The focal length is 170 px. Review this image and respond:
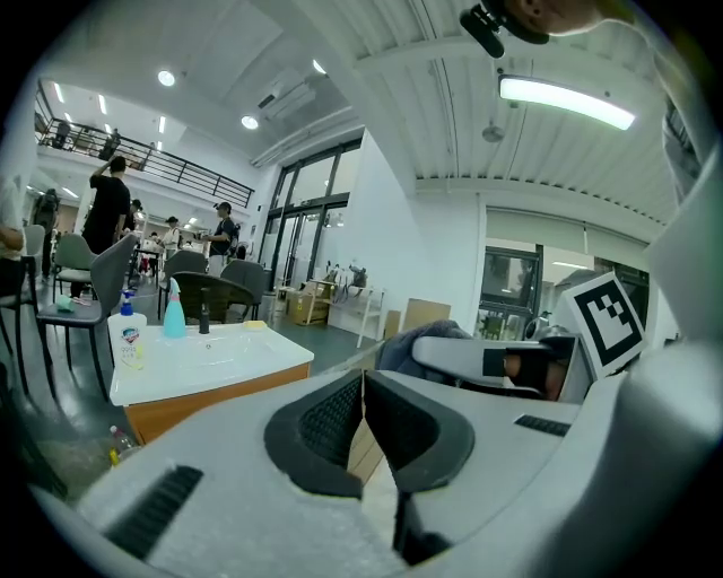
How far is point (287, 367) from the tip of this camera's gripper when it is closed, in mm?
531

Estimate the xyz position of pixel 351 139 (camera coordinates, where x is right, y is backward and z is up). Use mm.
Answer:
(-258, -3800, 3982)

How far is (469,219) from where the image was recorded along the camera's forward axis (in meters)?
2.210

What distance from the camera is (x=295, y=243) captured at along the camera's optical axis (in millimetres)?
4364

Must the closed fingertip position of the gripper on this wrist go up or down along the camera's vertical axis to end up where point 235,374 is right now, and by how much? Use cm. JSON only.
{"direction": "down", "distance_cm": 19.9}

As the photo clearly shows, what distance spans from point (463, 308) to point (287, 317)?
273.6cm

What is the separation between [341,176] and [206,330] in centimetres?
447.6

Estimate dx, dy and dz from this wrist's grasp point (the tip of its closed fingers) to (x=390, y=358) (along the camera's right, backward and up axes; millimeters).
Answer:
(21, -53, -20)

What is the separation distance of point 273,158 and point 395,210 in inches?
202.96

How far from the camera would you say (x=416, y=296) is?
8.161ft

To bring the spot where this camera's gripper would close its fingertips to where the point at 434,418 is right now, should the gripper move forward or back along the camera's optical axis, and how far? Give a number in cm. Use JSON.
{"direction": "back", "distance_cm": 5.4}

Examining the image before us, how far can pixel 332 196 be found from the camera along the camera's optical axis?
150.13 inches

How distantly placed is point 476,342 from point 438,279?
2484 millimetres

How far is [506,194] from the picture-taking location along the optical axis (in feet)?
6.146

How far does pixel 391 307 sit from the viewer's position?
103.81 inches

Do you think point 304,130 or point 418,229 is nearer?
point 418,229

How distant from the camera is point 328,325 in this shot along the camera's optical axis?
2875 millimetres

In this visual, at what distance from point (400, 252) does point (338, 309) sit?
4.685ft

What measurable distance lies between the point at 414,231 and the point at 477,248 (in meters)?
0.991

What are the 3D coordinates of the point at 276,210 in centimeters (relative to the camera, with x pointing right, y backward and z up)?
(-272.3, -487.3, 240.1)

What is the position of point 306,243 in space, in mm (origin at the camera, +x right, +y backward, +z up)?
(-1400, -4188, 1082)

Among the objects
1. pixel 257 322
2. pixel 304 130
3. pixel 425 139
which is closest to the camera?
pixel 257 322

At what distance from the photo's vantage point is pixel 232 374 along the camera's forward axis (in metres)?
0.380

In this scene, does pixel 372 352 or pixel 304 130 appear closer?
pixel 372 352

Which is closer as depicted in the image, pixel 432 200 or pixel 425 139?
pixel 425 139

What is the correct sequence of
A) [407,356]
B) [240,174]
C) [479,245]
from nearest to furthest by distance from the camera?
1. [407,356]
2. [479,245]
3. [240,174]

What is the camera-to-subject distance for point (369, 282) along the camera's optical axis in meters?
2.861
